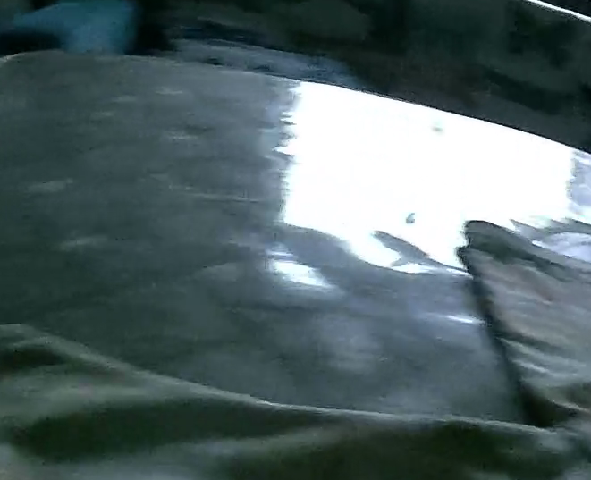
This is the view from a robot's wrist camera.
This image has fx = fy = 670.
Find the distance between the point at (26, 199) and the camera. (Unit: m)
Around 0.360 meters
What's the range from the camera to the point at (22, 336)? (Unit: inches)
Around 9.2 inches
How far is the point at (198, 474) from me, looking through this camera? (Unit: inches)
Around 8.0 inches
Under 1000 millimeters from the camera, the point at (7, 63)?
Yes
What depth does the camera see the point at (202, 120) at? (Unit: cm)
Around 51.7 centimeters
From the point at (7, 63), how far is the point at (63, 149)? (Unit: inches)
Around 10.3 inches
